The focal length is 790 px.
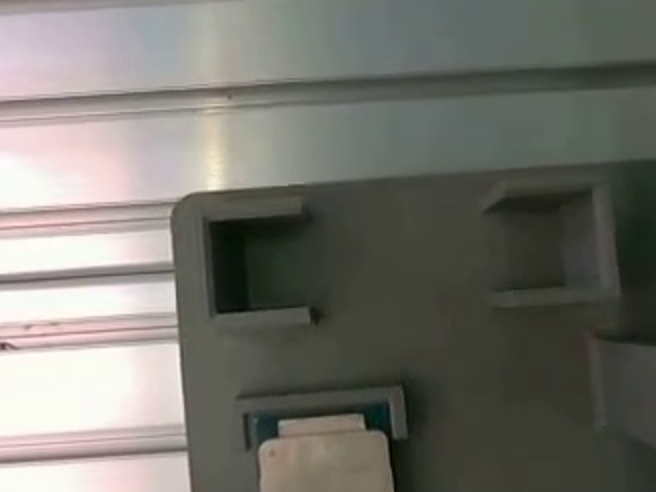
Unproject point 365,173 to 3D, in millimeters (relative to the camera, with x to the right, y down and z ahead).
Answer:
(13, -25, 280)

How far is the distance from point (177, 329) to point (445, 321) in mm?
94

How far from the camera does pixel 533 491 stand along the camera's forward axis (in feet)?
0.874

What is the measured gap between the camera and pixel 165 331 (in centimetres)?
28.0

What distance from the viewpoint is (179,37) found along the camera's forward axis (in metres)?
0.285

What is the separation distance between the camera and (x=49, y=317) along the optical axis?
281mm

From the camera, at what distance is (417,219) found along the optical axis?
0.272 meters

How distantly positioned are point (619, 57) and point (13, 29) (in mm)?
215

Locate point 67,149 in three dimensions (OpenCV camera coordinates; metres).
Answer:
(-0.091, -0.034, 0.283)

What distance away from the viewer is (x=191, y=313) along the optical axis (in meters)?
0.273

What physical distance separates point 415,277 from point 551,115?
7.6 cm

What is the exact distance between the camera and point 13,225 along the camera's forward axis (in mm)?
284

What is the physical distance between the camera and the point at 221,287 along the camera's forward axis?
0.796ft

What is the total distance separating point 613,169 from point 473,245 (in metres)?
0.056

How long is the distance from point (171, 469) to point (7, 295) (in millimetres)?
84

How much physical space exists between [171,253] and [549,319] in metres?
0.134

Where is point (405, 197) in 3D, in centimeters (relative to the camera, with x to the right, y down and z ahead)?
(2.7, -1.7, 27.3)

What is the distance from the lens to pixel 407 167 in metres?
0.279
